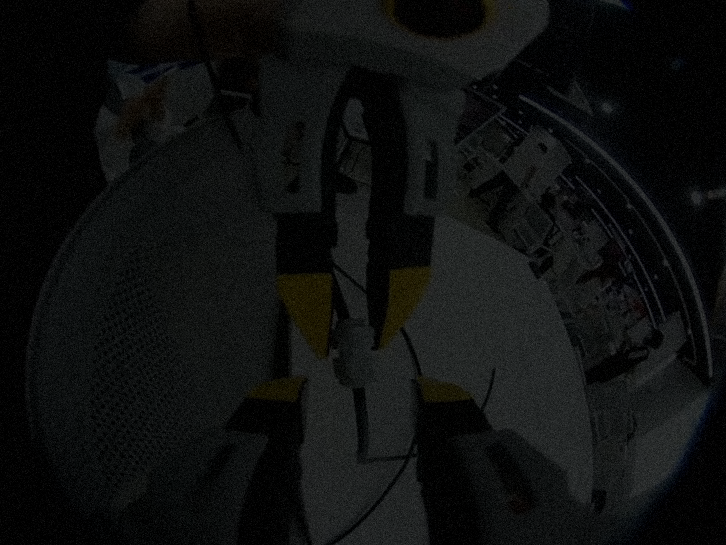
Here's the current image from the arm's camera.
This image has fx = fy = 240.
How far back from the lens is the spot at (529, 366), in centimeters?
49.0
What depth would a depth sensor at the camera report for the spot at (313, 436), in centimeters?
22.6
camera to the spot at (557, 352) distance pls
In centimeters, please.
62.4
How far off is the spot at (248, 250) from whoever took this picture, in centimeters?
22.7
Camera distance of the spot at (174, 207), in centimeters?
11.1
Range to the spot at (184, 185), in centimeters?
11.7
